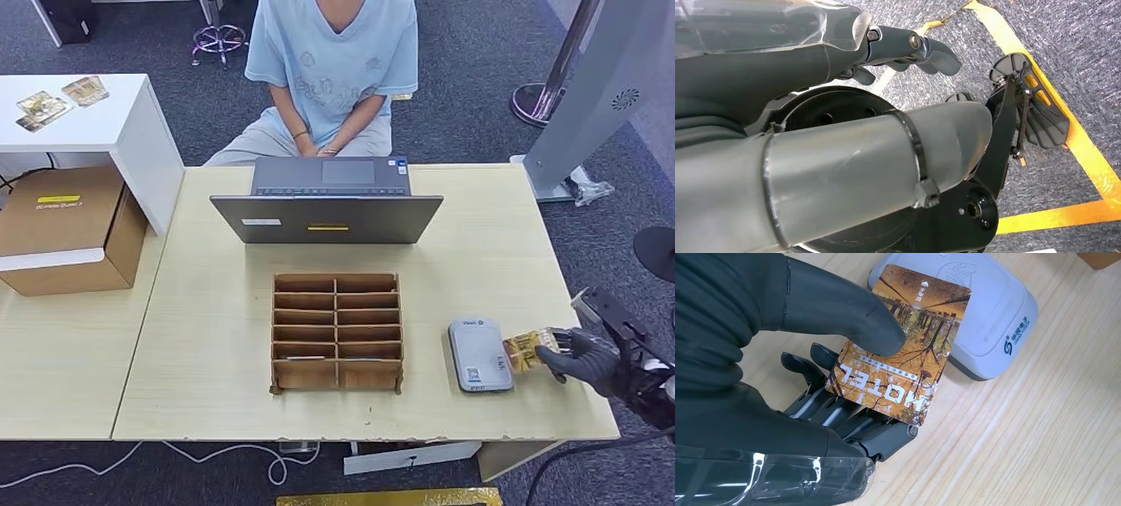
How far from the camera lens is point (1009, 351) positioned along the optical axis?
0.180m

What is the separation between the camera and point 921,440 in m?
0.173

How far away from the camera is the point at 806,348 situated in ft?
0.575
